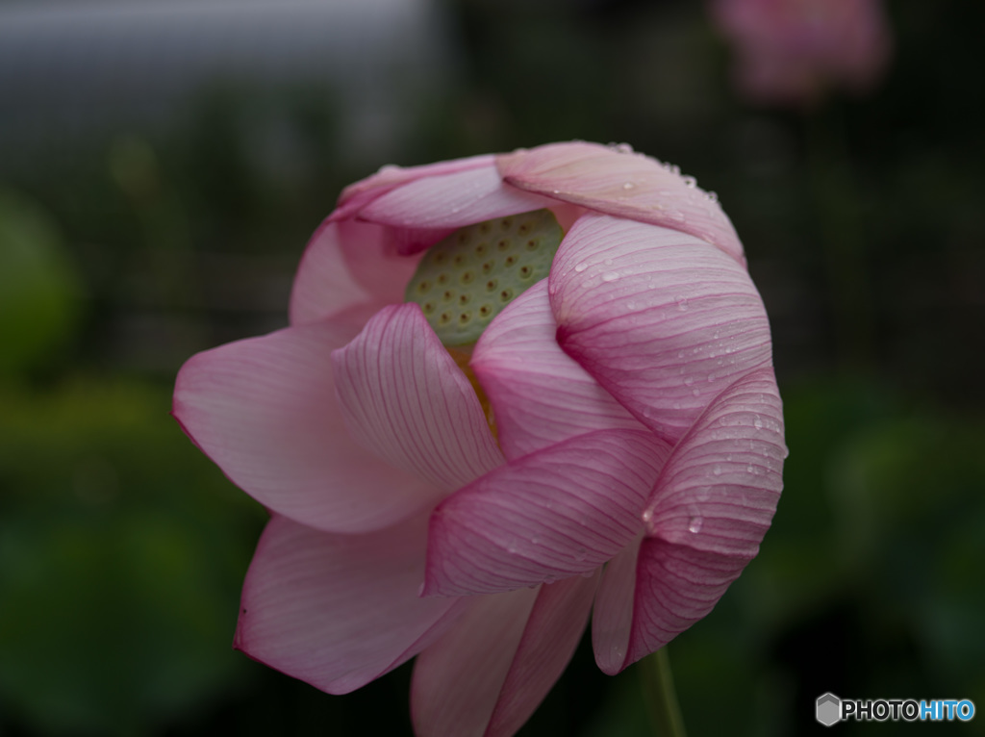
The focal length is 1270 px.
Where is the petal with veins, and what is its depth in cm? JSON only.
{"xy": [697, 523], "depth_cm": 26.2}
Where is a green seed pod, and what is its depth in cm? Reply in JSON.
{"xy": [482, 273], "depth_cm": 31.0}
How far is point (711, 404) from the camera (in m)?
0.269
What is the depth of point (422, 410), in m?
0.279
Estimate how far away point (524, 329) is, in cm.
27.9
